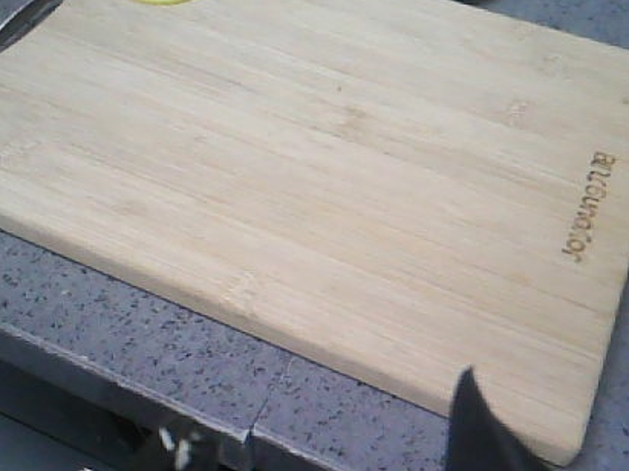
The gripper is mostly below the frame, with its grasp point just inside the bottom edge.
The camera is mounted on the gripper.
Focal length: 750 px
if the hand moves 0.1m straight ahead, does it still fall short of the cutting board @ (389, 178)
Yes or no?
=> yes
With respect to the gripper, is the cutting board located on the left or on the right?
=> right
